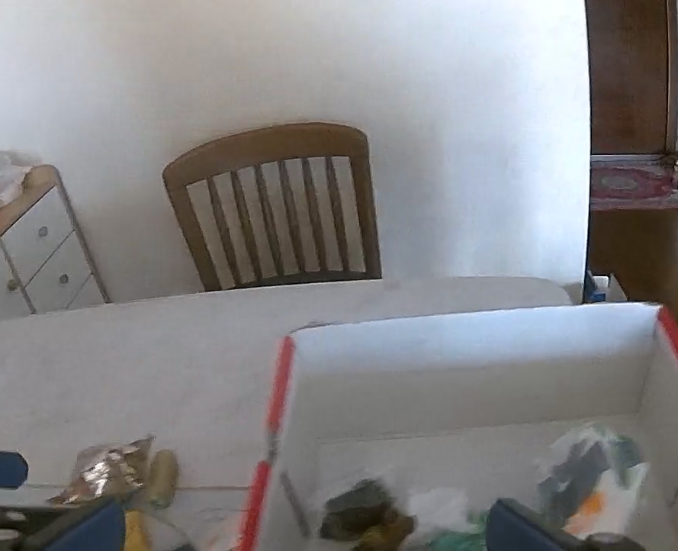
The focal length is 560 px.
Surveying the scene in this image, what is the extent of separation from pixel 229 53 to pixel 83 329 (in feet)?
2.234

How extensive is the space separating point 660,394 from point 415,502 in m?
0.187

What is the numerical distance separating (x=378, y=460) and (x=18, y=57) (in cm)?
117.3

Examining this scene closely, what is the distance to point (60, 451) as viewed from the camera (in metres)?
0.456

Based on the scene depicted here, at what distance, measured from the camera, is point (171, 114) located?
1.142 meters

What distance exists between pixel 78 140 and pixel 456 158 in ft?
2.705

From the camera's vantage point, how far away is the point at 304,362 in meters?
0.386

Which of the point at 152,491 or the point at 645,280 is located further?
the point at 645,280

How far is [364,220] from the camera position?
116.1 cm

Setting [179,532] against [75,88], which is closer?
[179,532]

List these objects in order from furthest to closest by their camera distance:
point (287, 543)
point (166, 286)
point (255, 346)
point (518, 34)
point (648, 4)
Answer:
point (648, 4) > point (166, 286) > point (518, 34) > point (255, 346) > point (287, 543)

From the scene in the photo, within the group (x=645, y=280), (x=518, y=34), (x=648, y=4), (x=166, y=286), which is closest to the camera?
(x=518, y=34)

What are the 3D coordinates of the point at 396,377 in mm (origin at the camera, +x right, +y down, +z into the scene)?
(40, 70, 390)

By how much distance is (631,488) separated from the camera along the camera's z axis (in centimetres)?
24.7

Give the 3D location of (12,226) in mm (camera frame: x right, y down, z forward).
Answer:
(-659, -123, 1025)

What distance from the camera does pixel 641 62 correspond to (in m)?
2.304

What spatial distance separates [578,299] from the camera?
132.7cm

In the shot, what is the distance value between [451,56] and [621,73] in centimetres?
177.9

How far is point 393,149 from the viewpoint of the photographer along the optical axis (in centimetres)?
117.3

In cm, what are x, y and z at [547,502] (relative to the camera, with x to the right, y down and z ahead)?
(13.4, 13.8, 32.1)

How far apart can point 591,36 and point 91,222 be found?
2229 millimetres

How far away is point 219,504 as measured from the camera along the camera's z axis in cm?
38.4
